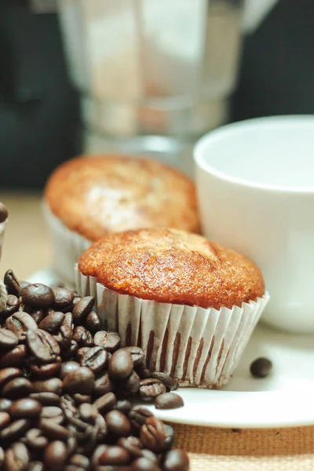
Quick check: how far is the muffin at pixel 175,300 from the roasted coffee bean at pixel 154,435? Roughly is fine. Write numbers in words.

five centimetres

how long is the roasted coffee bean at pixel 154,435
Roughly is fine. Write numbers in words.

one centimetre

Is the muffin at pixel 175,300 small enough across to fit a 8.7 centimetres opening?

yes

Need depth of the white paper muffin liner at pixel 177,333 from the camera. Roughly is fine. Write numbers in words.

thirty centimetres

